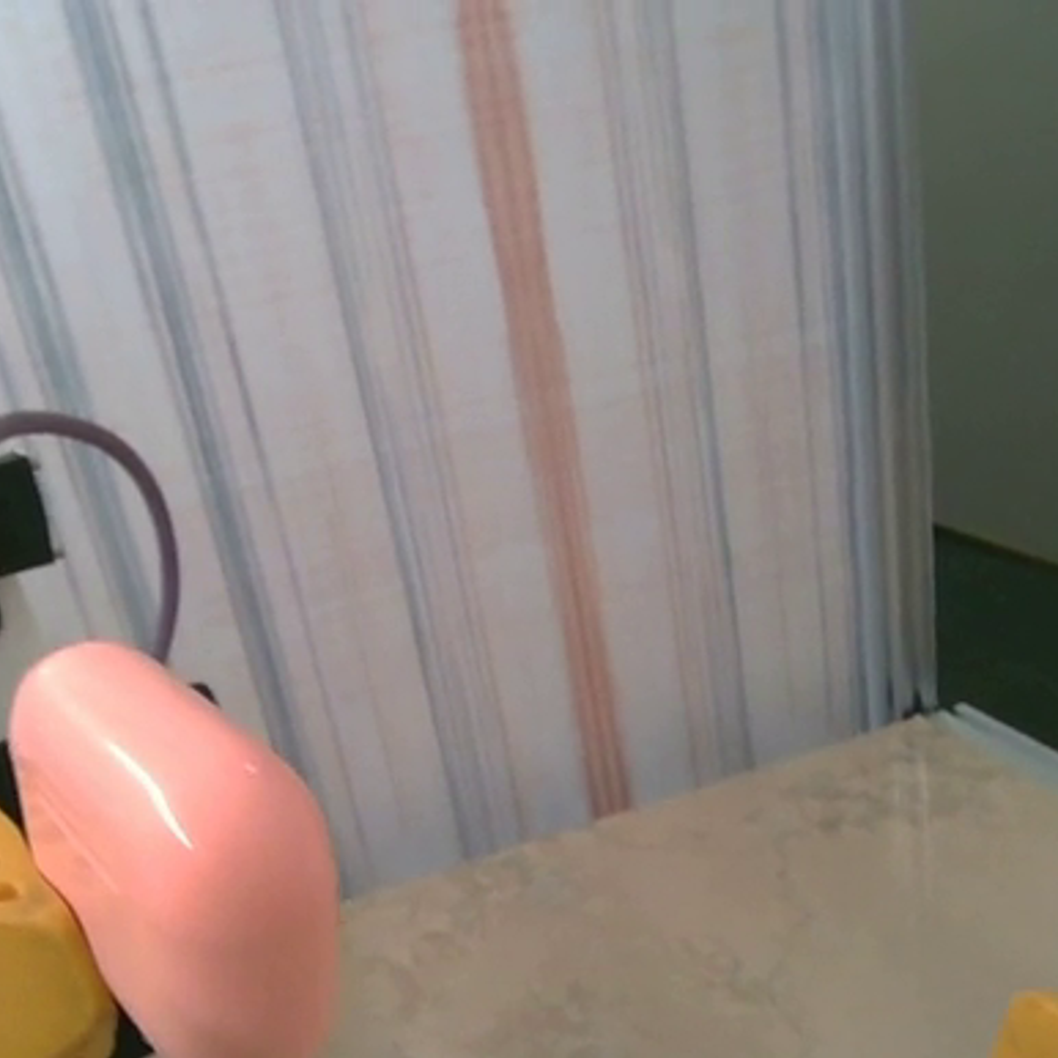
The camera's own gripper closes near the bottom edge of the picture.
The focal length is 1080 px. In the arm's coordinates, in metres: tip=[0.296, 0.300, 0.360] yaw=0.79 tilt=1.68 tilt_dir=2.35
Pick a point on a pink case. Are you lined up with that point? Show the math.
Pink case: at (174, 829)
Going straight down, the gripper lands: below the image
Gap right in the image ≈ -0.025 m
Gap up in the image ≈ 0.021 m
Image right, in the arm's axes = (cos(yaw), sin(yaw)) = (cos(0.79), sin(0.79)) = (0.704, 0.710)
Image up, in the arm's axes = (-sin(yaw), cos(yaw)) = (-0.710, 0.704)
Move = gap right × image right + gap up × image up = -0.025 × (0.704, 0.710) + 0.021 × (-0.710, 0.704) = (-0.033, -0.003) m
Goal = tip + move = (0.296, 0.300) + (-0.033, -0.003) = (0.263, 0.297) m
Distance to move = √((-0.033)² + (-0.003)²) = 0.033 m
Lined up (within 0.02 m)? 0.033 ≥ 0.02, so no
